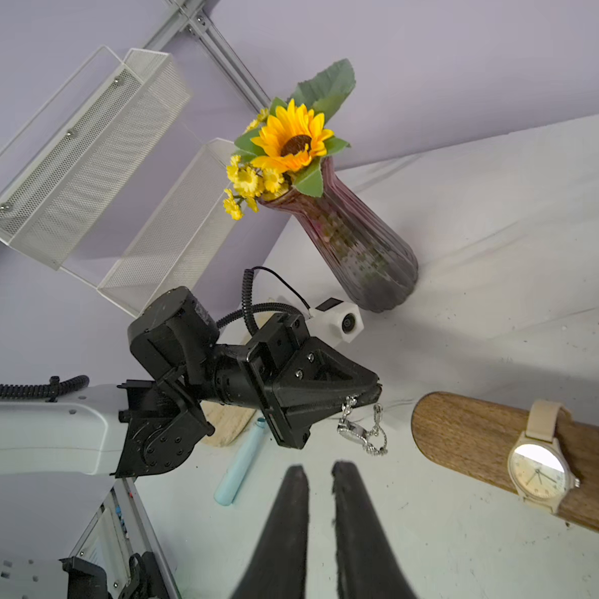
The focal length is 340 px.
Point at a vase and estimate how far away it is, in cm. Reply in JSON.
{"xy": [372, 262], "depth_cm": 40.5}
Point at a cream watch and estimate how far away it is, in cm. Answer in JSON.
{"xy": [541, 475], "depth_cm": 20.1}
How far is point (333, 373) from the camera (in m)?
0.304
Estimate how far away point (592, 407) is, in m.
0.274
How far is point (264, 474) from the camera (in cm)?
44.5
